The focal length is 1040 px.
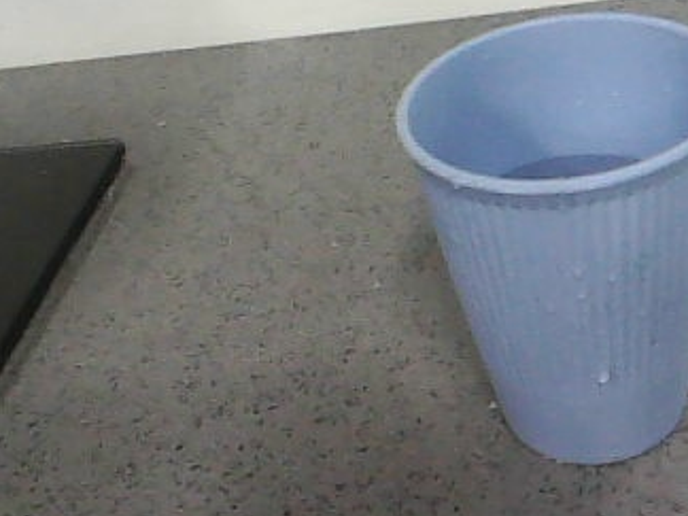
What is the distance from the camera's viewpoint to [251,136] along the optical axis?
49.3 cm

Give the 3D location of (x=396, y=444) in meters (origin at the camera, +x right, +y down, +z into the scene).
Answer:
(0.016, 0.058, 0.317)

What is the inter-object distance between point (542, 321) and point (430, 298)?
12.2cm

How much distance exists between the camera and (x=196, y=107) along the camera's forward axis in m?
0.528

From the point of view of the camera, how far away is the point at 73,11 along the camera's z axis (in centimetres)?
58.1

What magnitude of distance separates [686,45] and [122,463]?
21.3cm

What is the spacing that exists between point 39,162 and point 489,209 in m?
0.320

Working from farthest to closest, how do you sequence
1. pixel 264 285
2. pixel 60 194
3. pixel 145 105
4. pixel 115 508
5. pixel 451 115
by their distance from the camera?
pixel 145 105 > pixel 60 194 > pixel 264 285 > pixel 115 508 > pixel 451 115

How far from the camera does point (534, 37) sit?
28.5 centimetres

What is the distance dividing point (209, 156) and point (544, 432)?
25.1cm

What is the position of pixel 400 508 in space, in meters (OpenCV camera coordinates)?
(0.016, 0.072, 0.297)

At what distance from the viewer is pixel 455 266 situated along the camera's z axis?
264mm

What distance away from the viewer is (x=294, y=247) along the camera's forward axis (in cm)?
41.6

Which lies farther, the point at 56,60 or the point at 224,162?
the point at 56,60

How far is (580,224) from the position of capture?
225 millimetres

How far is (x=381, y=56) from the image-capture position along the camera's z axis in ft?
1.730

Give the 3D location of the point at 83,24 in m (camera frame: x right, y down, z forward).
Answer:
(-0.138, -0.125, 0.584)

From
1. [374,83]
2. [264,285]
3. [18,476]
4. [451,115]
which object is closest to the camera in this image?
[451,115]

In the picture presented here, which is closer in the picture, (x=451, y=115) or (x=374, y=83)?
(x=451, y=115)

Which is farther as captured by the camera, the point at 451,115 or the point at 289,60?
the point at 289,60

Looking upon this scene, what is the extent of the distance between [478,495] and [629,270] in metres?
0.092

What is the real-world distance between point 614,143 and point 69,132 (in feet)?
1.059

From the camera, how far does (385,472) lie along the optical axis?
0.310 meters
